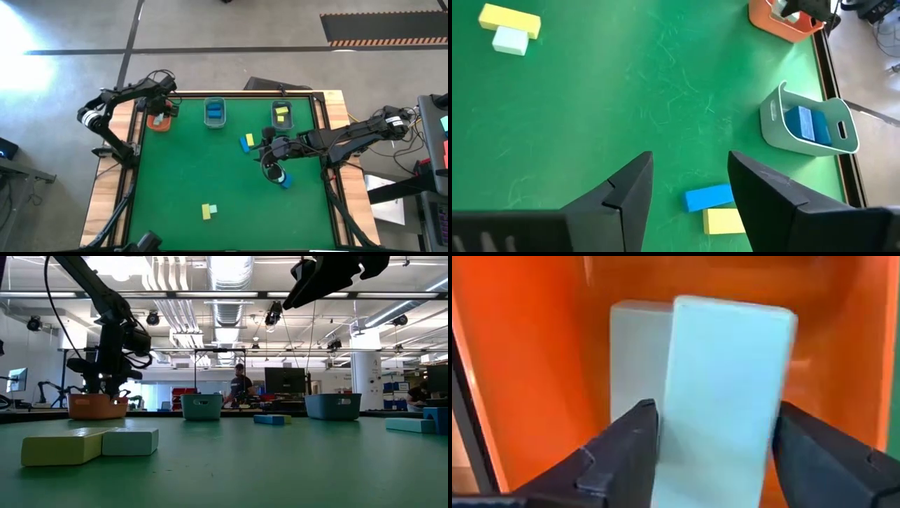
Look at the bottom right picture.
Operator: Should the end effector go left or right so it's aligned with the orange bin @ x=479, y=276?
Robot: The side of the gripper that the orange bin @ x=479, y=276 is on is the left.
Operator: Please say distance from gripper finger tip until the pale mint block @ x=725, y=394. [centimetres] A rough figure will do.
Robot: Straight-line range from the fingertips to the pale mint block @ x=725, y=394: 2 centimetres.
